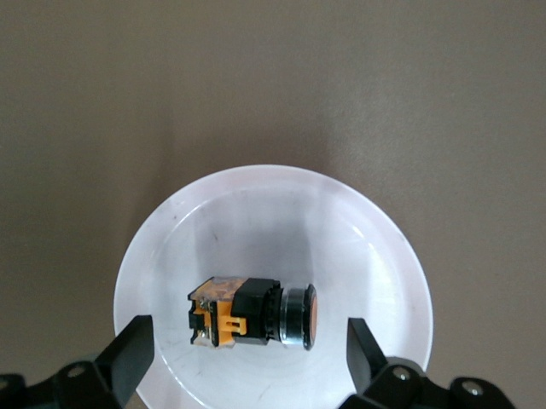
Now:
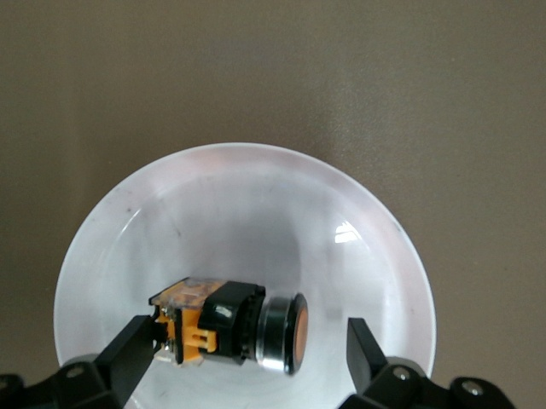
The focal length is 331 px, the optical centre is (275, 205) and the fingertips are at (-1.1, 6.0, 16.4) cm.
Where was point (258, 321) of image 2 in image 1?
[280, 308]
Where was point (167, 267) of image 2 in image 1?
[206, 266]
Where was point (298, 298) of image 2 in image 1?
[310, 288]
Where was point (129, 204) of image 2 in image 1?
[175, 213]
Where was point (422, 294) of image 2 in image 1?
[422, 295]
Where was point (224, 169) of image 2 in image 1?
[252, 187]
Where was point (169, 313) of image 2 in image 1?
[205, 305]
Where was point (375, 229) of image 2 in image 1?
[382, 238]
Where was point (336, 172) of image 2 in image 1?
[350, 190]
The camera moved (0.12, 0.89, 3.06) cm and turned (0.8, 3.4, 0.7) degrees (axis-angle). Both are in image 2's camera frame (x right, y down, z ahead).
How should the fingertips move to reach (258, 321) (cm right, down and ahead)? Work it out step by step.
Match in image 1: (280, 308)
Lens distortion: small
Corrected for the turn = (280, 308) rotated by (-0.8, -3.4, -0.7) degrees = (262, 313)
Shift in y = 313 − 321 = -8 px, too small to triangulate
Depth ≈ 13.8 cm
Right of the camera = (x − centre x) × depth ÷ focal length = (258 − 275) × 13.8 ÷ 331 = -0.7 cm
Down from the camera = (y − centre y) × depth ÷ focal length = (321 − 205) × 13.8 ÷ 331 = 4.8 cm
Offset = (right, down, depth) − fingertips = (-0.7, 4.8, 13.8) − (-1.1, 6.0, 16.4) = (0.4, -1.2, -2.6) cm
Would closing now pinch that exact spot? maybe
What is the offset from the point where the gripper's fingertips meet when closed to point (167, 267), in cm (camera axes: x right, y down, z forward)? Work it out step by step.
Match in image 1: (206, 266)
Lens distortion: small
Corrected for the turn = (206, 266) rotated by (-0.8, -3.4, -0.7) degrees = (186, 273)
Shift in x = 186 − 167 = 19 px
Pixels from centre = 186 − 275 = -89 px
Depth = (focal length × move right − pixels from centre × move ahead) ÷ shift = (331 × 0.12 − (-89) × 3.06) ÷ 19 = (39.72 − (-272.34)) ÷ 19 = 312.06 ÷ 19 = 16.4 cm
Right of the camera = (x − centre x) × depth ÷ focal length = (167 − 275) × 16.4 ÷ 331 = -5.4 cm
Down from the camera = (y − centre y) × depth ÷ focal length = (267 − 205) × 16.4 ÷ 331 = 3.1 cm
Offset = (right, down, depth) − fingertips = (-5.4, 3.1, 16.4) − (-1.1, 6.0, 16.4) = (-4.3, -2.9, 0.0) cm
Would closing now pinch that exact spot? no
